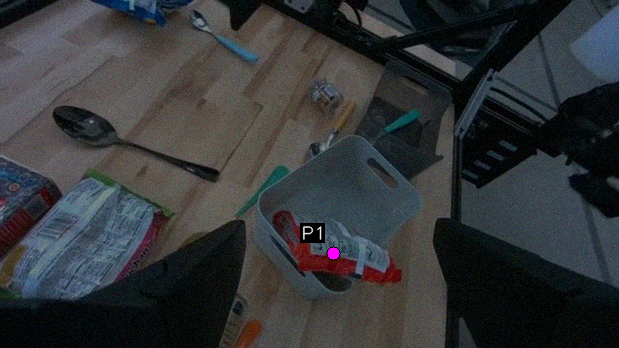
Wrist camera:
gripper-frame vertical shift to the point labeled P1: 4.6 in down
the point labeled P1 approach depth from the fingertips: 6.4 in
